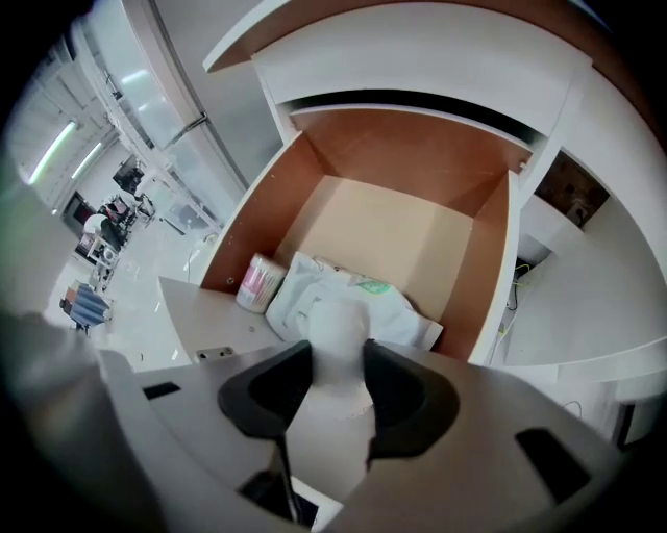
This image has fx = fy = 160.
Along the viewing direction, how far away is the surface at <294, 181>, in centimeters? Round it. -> 23 centimeters.
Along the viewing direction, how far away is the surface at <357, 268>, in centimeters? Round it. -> 22 centimeters.
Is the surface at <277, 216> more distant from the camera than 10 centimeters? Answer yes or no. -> Yes.
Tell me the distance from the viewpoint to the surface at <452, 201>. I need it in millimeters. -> 182 millimeters.
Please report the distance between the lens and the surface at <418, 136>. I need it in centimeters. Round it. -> 13 centimeters.
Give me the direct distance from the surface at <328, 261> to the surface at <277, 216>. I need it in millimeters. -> 112 millimeters.
